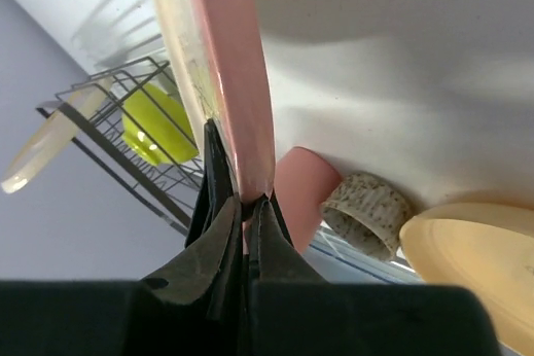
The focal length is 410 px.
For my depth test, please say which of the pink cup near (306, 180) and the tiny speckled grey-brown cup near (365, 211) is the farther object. The pink cup.
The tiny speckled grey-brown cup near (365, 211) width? 5.9 cm.
